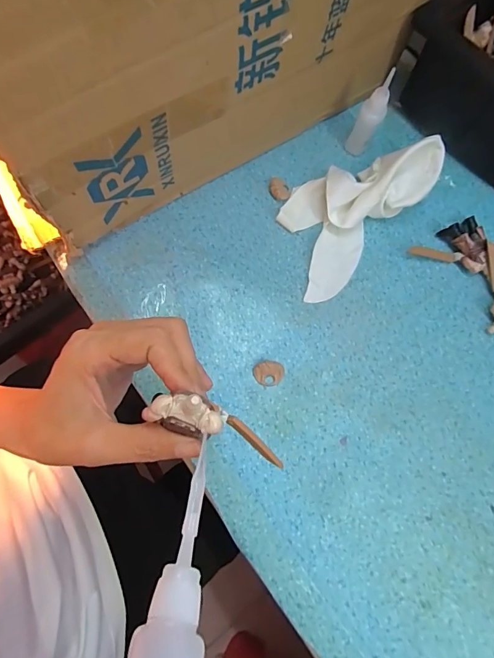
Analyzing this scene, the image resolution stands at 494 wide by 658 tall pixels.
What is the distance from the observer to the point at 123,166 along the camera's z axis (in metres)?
0.282

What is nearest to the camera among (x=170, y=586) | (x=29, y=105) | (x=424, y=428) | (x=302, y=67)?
(x=170, y=586)

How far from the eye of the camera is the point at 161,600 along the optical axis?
0.136 meters

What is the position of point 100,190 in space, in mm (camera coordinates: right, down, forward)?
(-110, -104, 289)

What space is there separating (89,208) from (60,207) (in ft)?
0.096

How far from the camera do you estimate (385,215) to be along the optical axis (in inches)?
14.43

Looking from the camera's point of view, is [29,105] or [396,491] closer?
[29,105]

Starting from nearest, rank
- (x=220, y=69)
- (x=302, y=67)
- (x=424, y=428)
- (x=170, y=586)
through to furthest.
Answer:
(x=170, y=586)
(x=220, y=69)
(x=302, y=67)
(x=424, y=428)

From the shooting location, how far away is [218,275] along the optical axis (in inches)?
13.81

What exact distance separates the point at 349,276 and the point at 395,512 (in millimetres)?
191

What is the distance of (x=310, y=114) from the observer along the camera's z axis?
1.238 ft

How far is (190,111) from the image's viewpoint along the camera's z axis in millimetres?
272

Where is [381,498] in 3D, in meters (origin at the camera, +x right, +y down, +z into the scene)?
(0.101, 0.127, 0.319)

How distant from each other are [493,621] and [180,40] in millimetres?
433

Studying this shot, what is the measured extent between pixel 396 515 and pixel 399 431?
2.40 inches

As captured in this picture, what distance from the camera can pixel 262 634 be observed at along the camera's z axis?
0.942m

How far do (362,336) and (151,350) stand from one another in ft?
0.700

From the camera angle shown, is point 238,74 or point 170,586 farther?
point 238,74

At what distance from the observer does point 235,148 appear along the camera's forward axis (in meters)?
0.353

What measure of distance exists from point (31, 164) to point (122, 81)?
0.071 metres

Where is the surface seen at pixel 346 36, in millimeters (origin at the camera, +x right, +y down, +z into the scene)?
(79, -232, 302)

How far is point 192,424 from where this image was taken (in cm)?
18.3

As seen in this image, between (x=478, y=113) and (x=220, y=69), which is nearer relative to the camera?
(x=220, y=69)
